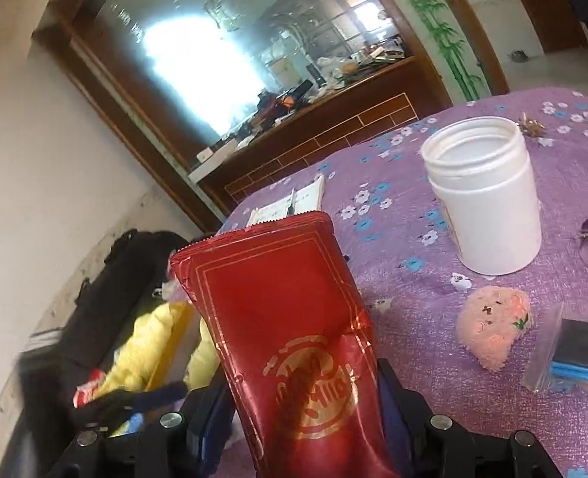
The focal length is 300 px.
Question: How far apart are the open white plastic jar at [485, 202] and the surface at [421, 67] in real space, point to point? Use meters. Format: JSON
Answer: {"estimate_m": 0.986}

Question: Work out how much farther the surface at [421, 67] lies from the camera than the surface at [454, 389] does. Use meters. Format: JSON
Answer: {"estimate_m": 0.722}

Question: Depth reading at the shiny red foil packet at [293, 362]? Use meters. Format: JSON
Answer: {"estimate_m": 0.090}

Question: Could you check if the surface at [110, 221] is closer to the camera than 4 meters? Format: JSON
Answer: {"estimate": true}

